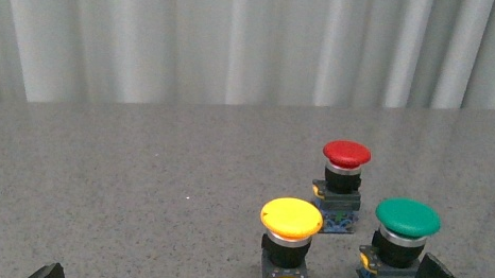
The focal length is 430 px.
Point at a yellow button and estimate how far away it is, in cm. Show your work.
Position in the image: (290, 218)
Endpoints: (260, 218), (322, 218)
Size in pixels = 322 − 260 = 62 px
Real size ≈ 3.9 cm
Distance from the camera = focal length × real size / size in pixels = 430 × 3.9 / 62 = 27.0 cm
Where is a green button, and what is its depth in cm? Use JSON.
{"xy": [412, 220], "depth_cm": 26.3}
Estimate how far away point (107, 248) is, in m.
0.35
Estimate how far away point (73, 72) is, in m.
0.67
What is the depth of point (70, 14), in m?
0.63
